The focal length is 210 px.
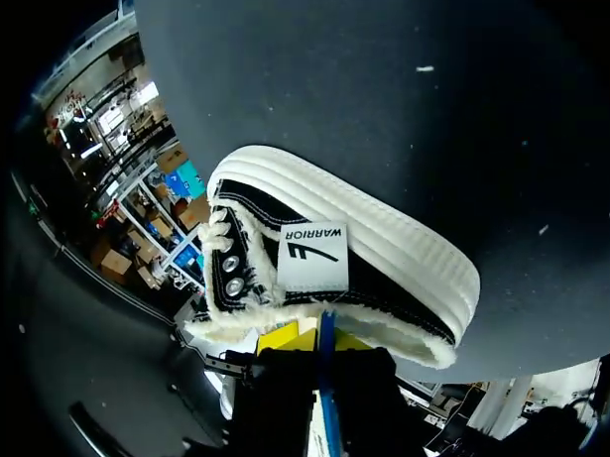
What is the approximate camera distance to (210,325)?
0.099m

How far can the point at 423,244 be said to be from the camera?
9.1 centimetres

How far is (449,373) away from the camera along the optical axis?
199 millimetres

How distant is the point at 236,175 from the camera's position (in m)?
0.153

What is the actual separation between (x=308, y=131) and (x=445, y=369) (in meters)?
0.341

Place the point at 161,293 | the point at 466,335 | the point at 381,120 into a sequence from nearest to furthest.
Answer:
the point at 381,120
the point at 466,335
the point at 161,293

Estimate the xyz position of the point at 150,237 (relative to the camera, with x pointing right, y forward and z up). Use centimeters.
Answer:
(-205.9, 220.7, -6.4)

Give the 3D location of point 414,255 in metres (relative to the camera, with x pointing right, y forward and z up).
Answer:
(0.052, 0.089, -0.012)

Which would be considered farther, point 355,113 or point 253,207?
point 253,207

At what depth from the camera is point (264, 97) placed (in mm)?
117

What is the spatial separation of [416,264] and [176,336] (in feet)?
14.712

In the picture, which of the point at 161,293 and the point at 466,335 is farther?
the point at 161,293

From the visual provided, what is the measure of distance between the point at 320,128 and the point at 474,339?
0.669ft

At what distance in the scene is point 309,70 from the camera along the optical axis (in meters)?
0.081

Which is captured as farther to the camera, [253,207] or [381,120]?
[253,207]

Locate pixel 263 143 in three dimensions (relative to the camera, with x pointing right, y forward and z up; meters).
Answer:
(-0.035, 0.159, 0.070)

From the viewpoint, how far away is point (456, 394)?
4.022 ft

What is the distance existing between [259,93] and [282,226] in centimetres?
9.3

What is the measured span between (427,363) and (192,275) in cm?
359.4

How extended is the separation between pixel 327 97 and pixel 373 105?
0.98 inches

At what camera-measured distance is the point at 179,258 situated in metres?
2.669

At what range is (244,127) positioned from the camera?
0.160 metres

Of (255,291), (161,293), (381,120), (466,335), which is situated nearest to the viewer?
(381,120)
